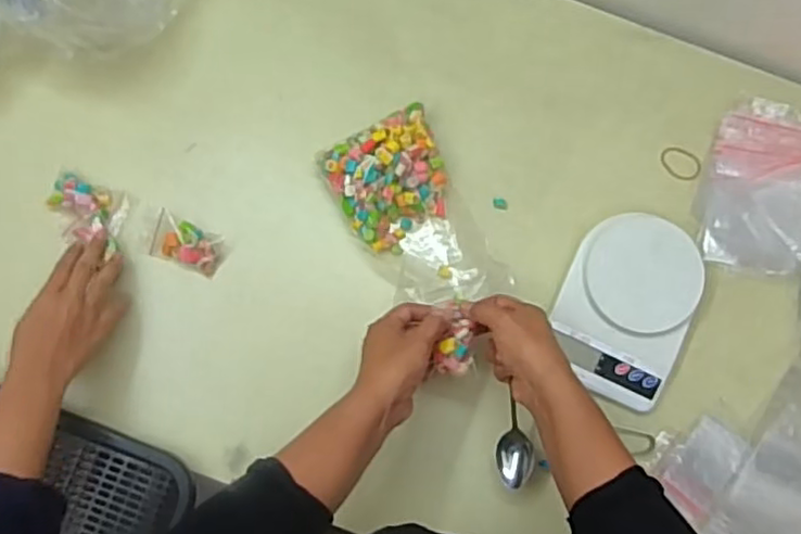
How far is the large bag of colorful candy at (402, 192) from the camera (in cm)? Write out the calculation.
Edges: (369, 124), (459, 303)
Physical span ≈ 19.7 cm
Span in pixels = √((459 - 369)² + (303 - 124)²) = 200 px
Focal length ≈ 700 px
Distance from the camera = focal length × physical span / span in pixels = 700 × 19.7 / 200 = 69.0 cm
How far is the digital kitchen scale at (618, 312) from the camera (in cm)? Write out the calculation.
Edges: (665, 218), (590, 391)
Physical span ≈ 18.4 cm
Span in pixels = √((665 - 590)² + (391 - 218)²) = 189 px
Distance from the camera = focal length × physical span / span in pixels = 700 × 18.4 / 189 = 68.1 cm
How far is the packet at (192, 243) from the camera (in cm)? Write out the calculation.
Edges: (154, 229), (222, 263)
Physical span ≈ 7.5 cm
Span in pixels = √((222 - 154)² + (263 - 229)²) = 76 px
Distance from the camera = focal length × physical span / span in pixels = 700 × 7.5 / 76 = 69.1 cm
